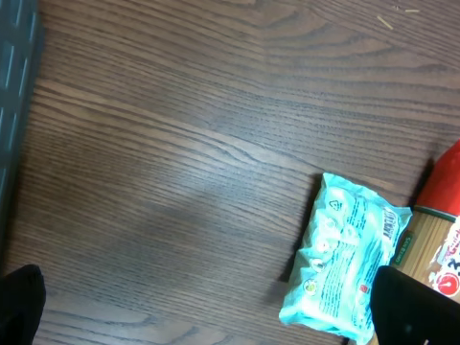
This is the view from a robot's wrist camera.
From the jaws, how far left or right is the teal packet located at x=356, y=224? Roughly is fine.
right: 5 inches
How far ahead of the fingertips, in the direction they point, is the teal packet located at x=356, y=224? Roughly is fine.
about 5 inches
